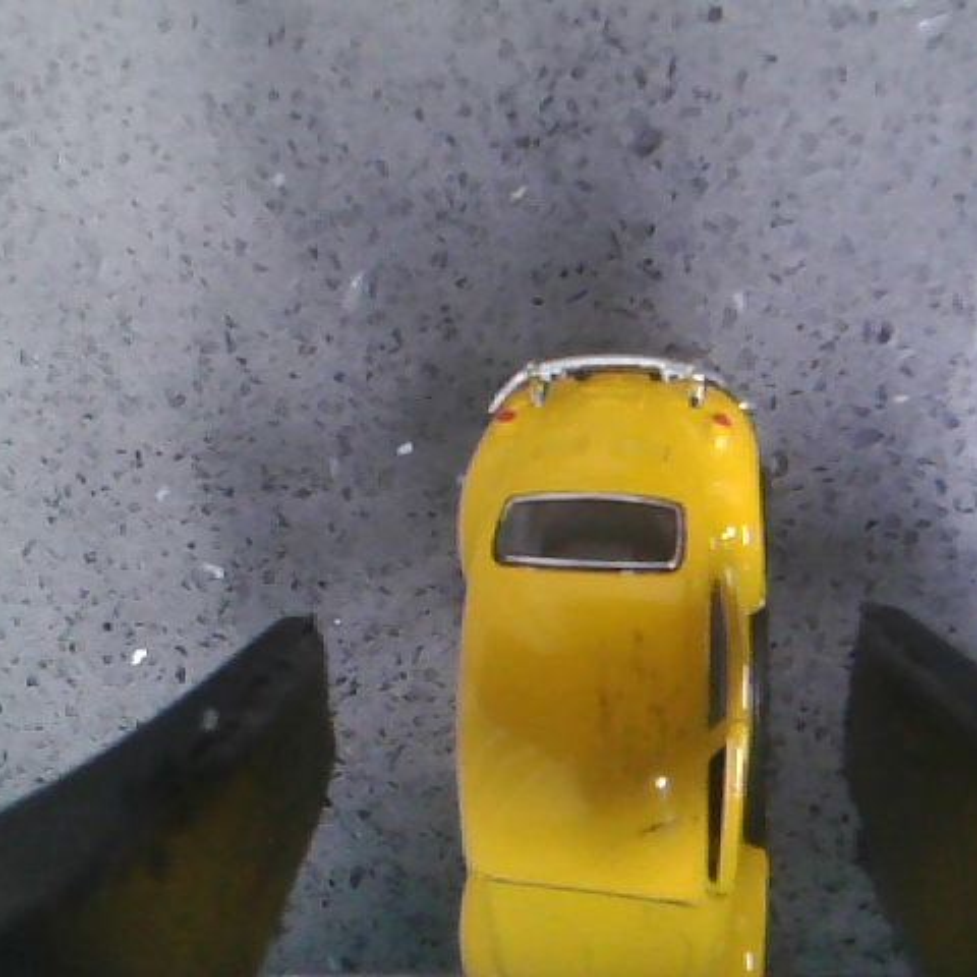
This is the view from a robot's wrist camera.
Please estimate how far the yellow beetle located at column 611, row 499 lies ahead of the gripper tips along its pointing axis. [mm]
26
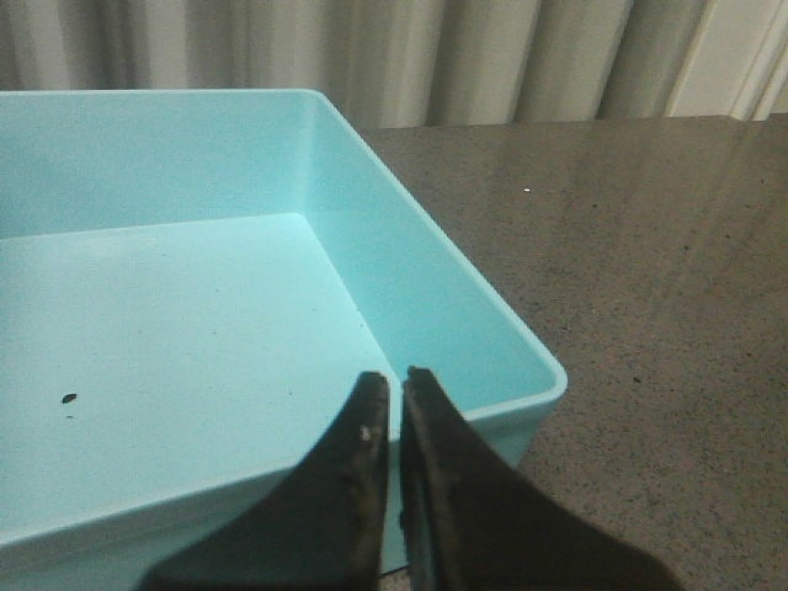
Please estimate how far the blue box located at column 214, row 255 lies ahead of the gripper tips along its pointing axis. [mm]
295
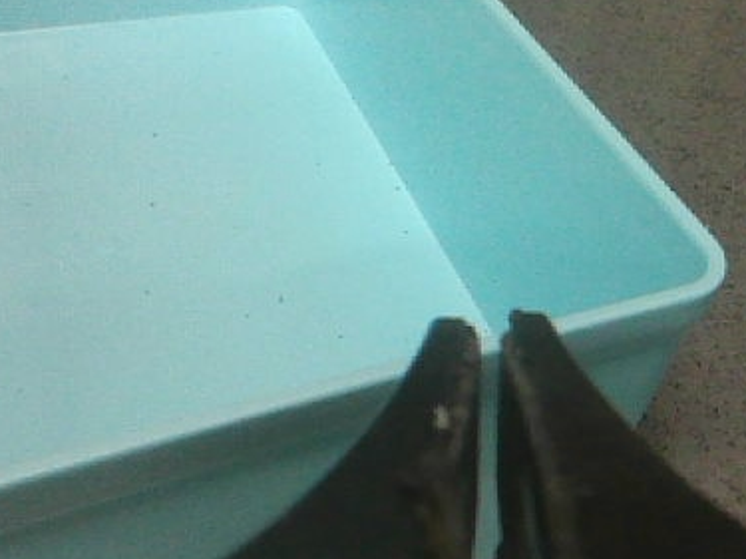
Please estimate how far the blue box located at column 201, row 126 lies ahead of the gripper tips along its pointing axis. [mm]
268
